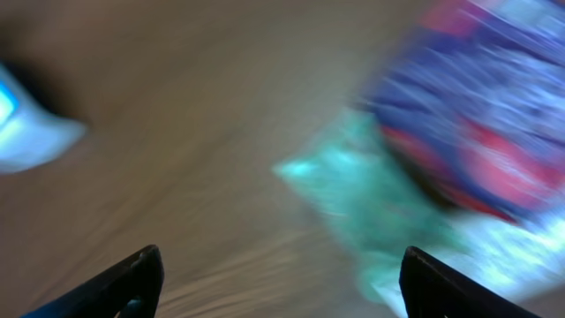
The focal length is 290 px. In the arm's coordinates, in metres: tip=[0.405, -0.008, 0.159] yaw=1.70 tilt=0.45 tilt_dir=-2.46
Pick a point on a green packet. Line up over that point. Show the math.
Green packet: pixel (344, 173)
Going straight down, the gripper lands at: (327, 188)
Offset right in the image: about 0.015 m
Offset up in the image: about 0.014 m
Image right, in the arm's axes = (cos(yaw), sin(yaw)) = (cos(1.70), sin(1.70)) = (-0.129, 0.992)
Image up, in the arm's axes = (-sin(yaw), cos(yaw)) = (-0.992, -0.129)
Move = offset right * image right + offset up * image up = 0.015 * (-0.129, 0.992) + 0.014 * (-0.992, -0.129) = (-0.016, 0.013) m
Target = tip + move = (0.405, -0.008) + (-0.016, 0.013) = (0.389, 0.005) m
Length of the move = sqrt((-0.016)^2 + 0.013^2) = 0.021 m
Lined up before the move (within 0.02 m)? 0.021 >= 0.02, so no
